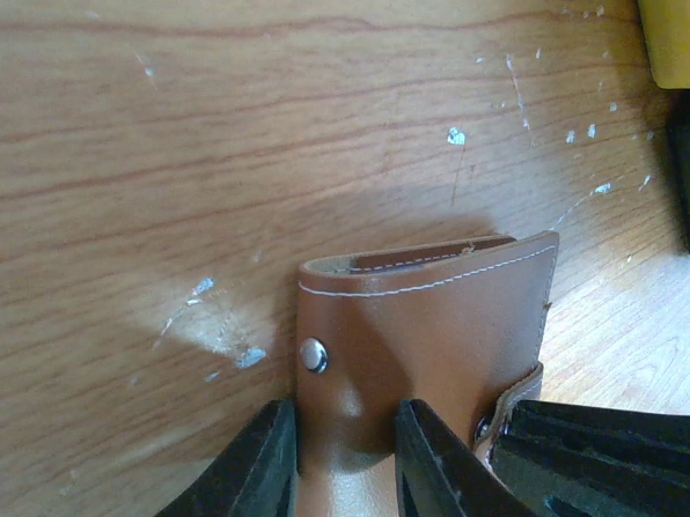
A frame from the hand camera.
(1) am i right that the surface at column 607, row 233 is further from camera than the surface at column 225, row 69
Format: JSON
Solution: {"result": true}
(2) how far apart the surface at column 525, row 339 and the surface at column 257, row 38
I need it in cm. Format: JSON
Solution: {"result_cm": 9.7}
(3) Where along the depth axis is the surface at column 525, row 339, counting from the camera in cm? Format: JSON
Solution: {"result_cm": 12.1}
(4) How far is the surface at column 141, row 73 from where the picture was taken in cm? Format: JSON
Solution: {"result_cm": 6.5}
